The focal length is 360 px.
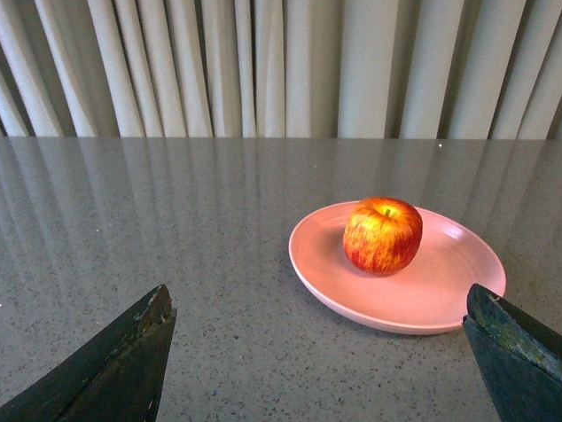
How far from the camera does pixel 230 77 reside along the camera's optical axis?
2.179 ft

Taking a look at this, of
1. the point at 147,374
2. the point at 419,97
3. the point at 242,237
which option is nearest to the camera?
the point at 147,374

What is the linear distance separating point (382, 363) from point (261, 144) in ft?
1.66

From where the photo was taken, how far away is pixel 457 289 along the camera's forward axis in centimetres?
32.1

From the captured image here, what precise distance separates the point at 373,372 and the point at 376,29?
1.874ft

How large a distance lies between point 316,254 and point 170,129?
19.11 inches

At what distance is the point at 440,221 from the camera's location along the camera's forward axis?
15.34 inches

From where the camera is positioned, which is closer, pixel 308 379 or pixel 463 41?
pixel 308 379

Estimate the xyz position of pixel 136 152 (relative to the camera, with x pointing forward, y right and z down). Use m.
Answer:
(0.641, -0.263, -0.105)

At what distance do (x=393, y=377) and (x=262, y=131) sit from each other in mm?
563

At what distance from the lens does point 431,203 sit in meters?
0.48

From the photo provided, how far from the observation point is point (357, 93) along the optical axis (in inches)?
26.72

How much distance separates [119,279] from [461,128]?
69.2 centimetres

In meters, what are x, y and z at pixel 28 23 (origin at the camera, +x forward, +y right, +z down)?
(0.623, -0.445, -0.331)

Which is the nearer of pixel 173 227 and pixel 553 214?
pixel 173 227

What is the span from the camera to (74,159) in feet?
2.00

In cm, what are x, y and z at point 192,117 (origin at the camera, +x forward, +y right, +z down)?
(70.2, -17.5, -18.5)

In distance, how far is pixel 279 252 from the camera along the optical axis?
37.5cm

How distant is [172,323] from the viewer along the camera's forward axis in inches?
3.81

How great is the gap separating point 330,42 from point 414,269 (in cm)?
48.0

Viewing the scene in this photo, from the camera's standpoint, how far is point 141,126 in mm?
717

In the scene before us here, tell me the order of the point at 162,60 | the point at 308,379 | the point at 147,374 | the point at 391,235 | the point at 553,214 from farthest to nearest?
the point at 162,60
the point at 553,214
the point at 391,235
the point at 308,379
the point at 147,374
